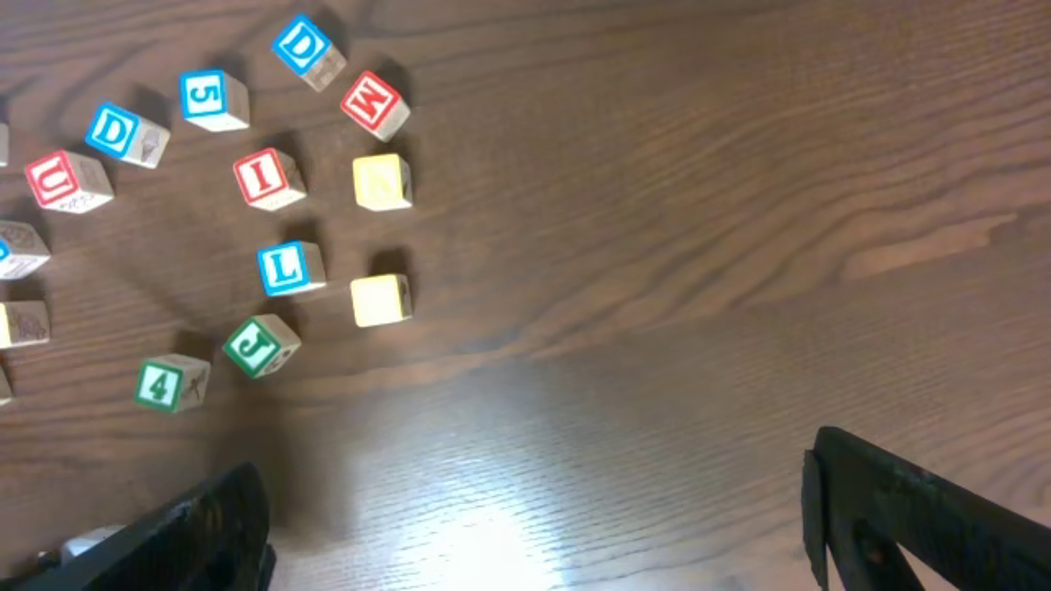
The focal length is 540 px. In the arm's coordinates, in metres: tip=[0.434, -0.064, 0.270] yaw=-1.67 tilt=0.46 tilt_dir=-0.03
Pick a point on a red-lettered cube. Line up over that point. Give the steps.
Red-lettered cube: at (268, 174)
Spot straight below the gripper: (534, 356)
Offset right in the picture ≈ -0.176 m
Offset up in the picture ≈ 0.119 m
Picture right, in the arm's axes = (cos(yaw), sin(yaw)) = (cos(-1.67), sin(-1.67)) = (-0.099, -0.995)
Picture up, in the arm's axes = (-sin(yaw), cos(yaw)) = (0.995, -0.099)
Move = offset right × picture right + offset up × picture up = -0.176 × (-0.099, -0.995) + 0.119 × (0.995, -0.099) = (0.136, 0.163) m
Target = tip + move = (0.434, -0.064) + (0.136, 0.163) = (0.570, 0.099) m
Length of the move = √(0.136² + 0.163²) = 0.212 m
Already lined up (within 0.02 m)? 0.212 ≥ 0.02, so no
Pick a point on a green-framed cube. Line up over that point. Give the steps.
Green-framed cube: at (260, 345)
Spot straight below the gripper: (534, 356)
Offset right in the picture ≈ -0.181 m
Offset up in the picture ≈ 0.007 m
Picture right, in the arm's axes = (cos(yaw), sin(yaw)) = (cos(-1.67), sin(-1.67)) = (-0.099, -0.995)
Picture up, in the arm's axes = (-sin(yaw), cos(yaw)) = (0.995, -0.099)
Move = offset right × picture right + offset up × picture up = -0.181 × (-0.099, -0.995) + 0.007 × (0.995, -0.099) = (0.025, 0.179) m
Target = tip + move = (0.434, -0.064) + (0.025, 0.179) = (0.459, 0.115) m
Length of the move = √(0.025² + 0.179²) = 0.181 m
Already lined up (within 0.02 m)? 0.181 ≥ 0.02, so no
